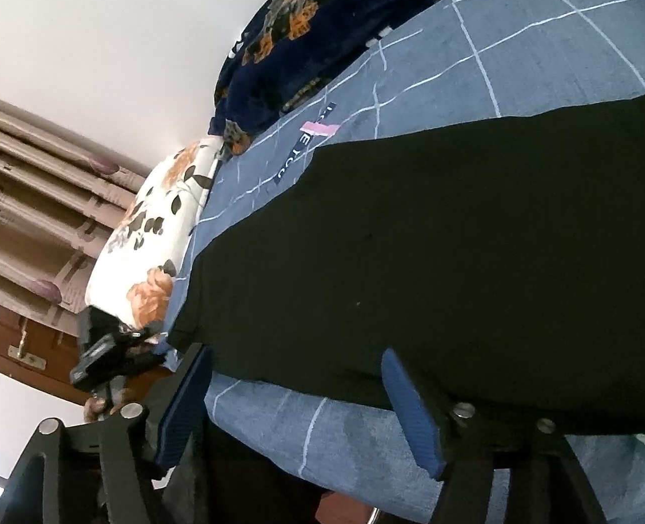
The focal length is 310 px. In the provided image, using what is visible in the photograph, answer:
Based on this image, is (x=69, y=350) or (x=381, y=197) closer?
(x=381, y=197)

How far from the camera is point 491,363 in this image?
0.397 ft

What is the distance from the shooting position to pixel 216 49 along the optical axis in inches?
22.67

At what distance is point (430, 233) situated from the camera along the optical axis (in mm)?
178

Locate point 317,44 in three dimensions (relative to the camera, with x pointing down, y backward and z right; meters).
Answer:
(-0.326, -0.376, -0.001)

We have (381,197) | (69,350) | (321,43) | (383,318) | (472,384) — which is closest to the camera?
(472,384)

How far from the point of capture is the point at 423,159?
20.2 centimetres

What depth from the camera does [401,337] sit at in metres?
0.165

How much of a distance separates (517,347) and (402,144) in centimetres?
17.0

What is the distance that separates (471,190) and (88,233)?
1.185 m

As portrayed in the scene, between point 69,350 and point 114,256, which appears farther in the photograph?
point 69,350

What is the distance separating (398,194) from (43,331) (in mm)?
1292

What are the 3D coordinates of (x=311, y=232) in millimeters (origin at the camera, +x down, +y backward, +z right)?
(-26, -268, -9)

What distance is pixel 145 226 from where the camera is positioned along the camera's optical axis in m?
0.750

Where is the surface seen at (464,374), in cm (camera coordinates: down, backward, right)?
(5.3, -12.8, 6.9)

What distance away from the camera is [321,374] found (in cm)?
19.7

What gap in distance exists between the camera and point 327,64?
1.314 feet

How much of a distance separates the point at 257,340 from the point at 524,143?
261 mm

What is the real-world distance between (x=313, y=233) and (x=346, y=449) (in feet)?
0.574

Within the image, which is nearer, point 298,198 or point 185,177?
point 298,198

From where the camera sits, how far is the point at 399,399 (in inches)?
3.83

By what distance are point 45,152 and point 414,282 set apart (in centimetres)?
135.2

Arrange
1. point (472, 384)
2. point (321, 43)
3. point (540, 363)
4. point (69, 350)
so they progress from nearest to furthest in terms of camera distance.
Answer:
point (540, 363)
point (472, 384)
point (321, 43)
point (69, 350)
